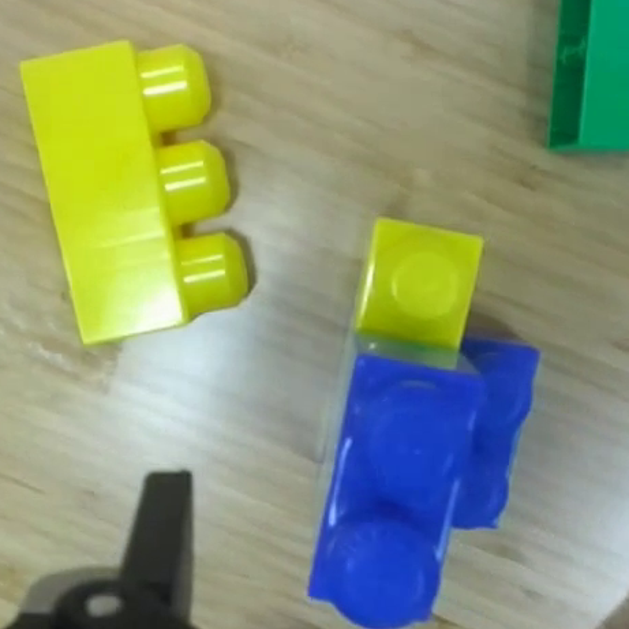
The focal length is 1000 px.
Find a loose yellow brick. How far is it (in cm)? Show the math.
Pixel: (101, 198)
Edge pixels: (106, 44), (171, 327)
Apparent size = sqrt((171 - 106)**2 + (327 - 44)**2) = 290 px
Real size ~ 9.4 cm
Depth = focal length * real size / apparent size = 1000 * 9.4 / 290 = 32.4 cm
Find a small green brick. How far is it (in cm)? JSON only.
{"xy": [606, 53], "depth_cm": 31.4}
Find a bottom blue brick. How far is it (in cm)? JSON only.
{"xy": [505, 426], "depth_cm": 32.5}
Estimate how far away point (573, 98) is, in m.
0.335
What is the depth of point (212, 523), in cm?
38.3
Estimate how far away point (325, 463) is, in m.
0.375
